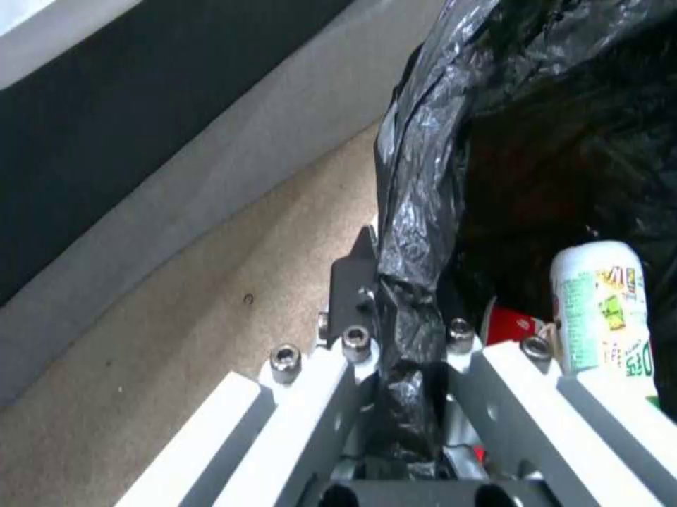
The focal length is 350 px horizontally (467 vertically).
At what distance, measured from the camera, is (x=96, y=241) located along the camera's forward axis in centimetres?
42.9

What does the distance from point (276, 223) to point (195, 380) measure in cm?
21.6

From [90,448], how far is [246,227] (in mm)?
304

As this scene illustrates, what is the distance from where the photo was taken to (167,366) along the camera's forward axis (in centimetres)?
46.3

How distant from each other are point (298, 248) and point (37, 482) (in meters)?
0.393

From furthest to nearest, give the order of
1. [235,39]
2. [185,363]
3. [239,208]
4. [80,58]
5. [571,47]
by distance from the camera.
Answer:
1. [239,208]
2. [185,363]
3. [235,39]
4. [80,58]
5. [571,47]

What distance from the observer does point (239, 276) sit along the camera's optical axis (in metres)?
0.520

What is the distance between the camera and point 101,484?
1.309 feet

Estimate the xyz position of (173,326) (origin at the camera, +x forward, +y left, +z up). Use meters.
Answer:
(0.492, 0.234, -0.081)

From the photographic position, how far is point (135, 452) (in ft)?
1.353

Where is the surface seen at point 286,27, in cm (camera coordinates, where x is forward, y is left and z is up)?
(43.1, 6.3, 21.2)

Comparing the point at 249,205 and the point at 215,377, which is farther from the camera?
the point at 249,205

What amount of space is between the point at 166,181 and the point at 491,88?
0.422 meters

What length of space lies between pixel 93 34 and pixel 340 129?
1.290ft

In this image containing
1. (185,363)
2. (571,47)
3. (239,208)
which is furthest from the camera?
(239,208)

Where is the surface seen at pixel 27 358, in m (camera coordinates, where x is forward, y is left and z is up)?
(0.449, 0.410, -0.107)

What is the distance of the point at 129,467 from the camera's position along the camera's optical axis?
0.405 metres

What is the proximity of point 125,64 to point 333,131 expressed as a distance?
1.128ft

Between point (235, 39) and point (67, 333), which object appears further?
point (67, 333)

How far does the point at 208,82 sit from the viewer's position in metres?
0.378

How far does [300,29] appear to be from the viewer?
44.8 cm

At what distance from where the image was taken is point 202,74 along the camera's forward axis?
370 millimetres

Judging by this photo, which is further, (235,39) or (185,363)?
(185,363)
